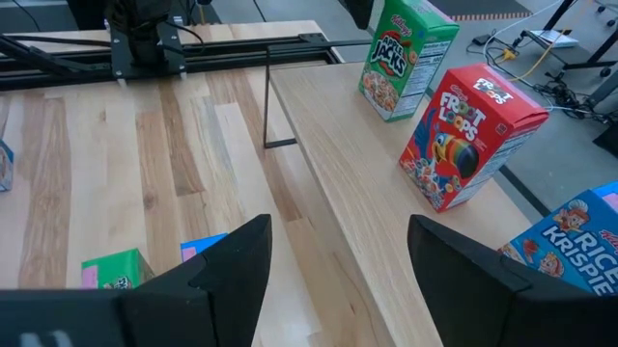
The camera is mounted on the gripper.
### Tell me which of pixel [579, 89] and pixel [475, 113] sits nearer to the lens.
That would be pixel [475, 113].

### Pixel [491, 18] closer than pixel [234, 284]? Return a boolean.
False

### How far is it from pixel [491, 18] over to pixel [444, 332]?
Just about 3837 mm.

